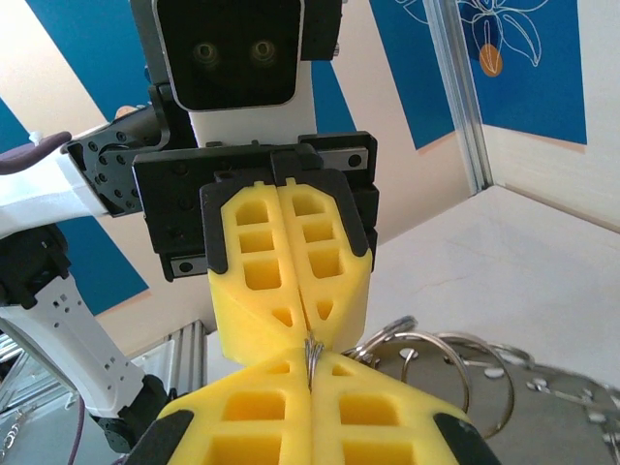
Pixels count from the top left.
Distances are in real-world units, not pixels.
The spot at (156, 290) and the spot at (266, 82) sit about 77 centimeters from each other.
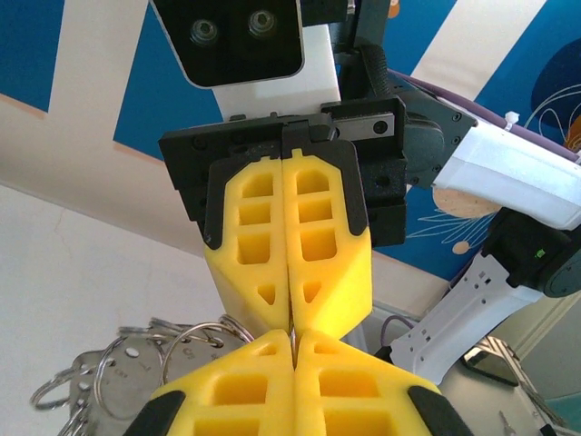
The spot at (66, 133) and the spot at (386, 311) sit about 76 centimeters from each other.
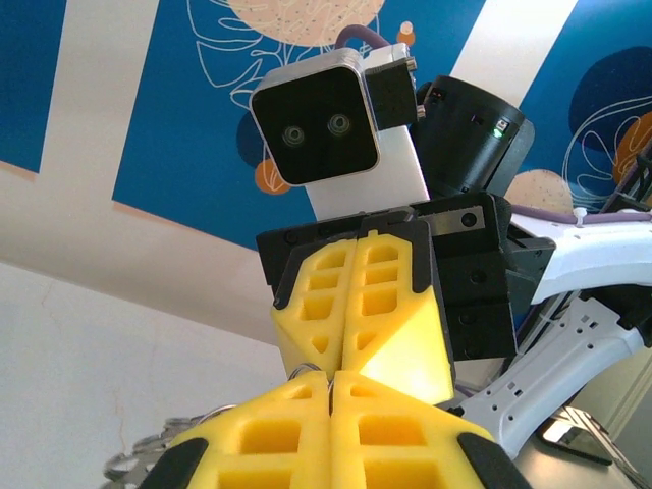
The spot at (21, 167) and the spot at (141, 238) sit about 20 centimeters from each other.
